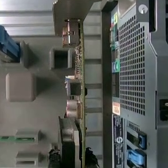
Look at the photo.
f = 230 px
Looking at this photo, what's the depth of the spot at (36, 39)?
Around 36.5 centimeters.

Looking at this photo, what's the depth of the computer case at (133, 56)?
Around 27.6 centimeters.

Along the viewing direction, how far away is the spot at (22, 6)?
Around 36.3 centimeters.

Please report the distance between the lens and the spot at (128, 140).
Around 35.4 centimeters.

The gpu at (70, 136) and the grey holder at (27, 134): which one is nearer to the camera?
The gpu.

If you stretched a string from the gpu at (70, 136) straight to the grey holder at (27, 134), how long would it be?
Around 21.2 centimeters.

